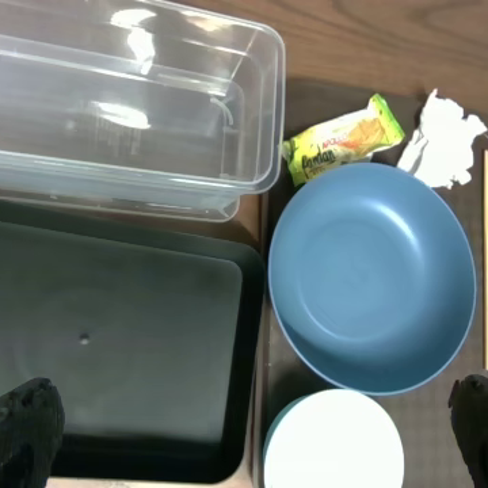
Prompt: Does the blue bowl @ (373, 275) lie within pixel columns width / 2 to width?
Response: Yes.

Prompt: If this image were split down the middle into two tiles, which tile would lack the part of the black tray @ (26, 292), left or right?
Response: Right.

